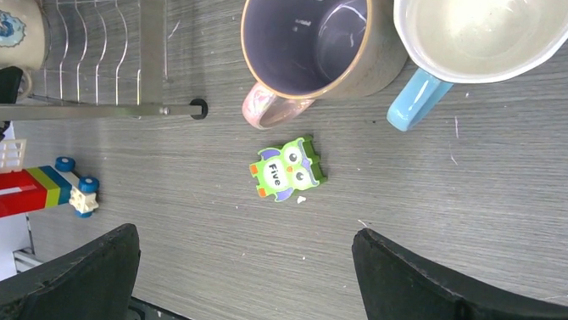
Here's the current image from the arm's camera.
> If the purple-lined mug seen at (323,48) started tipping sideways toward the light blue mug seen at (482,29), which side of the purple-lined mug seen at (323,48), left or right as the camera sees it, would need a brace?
right
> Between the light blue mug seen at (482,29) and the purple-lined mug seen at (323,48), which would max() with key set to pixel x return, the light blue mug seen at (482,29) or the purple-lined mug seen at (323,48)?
the light blue mug
